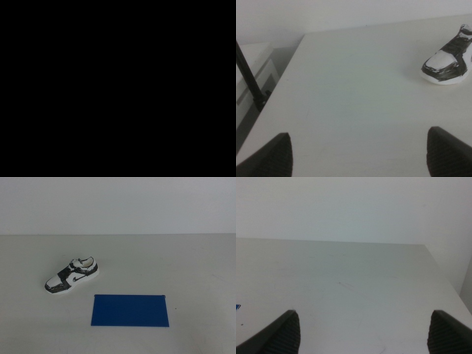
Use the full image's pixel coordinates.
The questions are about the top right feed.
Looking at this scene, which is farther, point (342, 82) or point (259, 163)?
point (342, 82)

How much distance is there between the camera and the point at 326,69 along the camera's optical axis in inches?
18.43

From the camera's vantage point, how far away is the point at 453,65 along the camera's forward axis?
0.346 meters

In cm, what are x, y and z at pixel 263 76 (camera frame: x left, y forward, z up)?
(23.4, 57.9, 3.1)

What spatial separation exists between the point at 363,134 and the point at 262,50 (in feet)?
1.380

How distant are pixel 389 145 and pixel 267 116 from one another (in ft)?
0.694

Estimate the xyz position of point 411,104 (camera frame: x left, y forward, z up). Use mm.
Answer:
(-87, 340, -25)

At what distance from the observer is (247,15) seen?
2.025ft

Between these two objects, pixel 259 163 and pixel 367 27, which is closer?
pixel 259 163

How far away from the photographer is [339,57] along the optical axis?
1.643 ft

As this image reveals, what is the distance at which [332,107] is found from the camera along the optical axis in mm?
365

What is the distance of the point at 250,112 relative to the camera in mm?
491

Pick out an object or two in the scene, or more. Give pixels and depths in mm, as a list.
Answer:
- black pole [237, 54]: 427 mm
- shoe [461, 53]: 349 mm

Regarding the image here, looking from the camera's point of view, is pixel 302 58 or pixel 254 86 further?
pixel 302 58

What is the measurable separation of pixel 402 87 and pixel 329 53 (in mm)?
222

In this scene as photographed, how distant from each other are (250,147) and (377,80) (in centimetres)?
23.2

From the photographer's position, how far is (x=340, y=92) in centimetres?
39.5

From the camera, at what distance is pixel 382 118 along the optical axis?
0.327 metres
